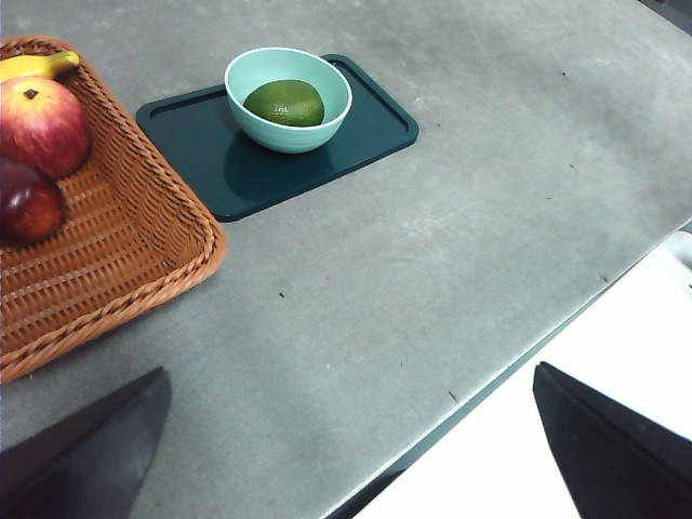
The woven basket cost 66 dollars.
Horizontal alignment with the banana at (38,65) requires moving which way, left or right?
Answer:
The answer is left.
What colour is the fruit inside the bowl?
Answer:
Green
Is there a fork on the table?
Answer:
No, there is no fork on the table.
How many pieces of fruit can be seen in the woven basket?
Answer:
Three pieces
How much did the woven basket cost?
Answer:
The woven basket cost 66 dollars.
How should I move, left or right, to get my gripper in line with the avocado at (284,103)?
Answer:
Left.
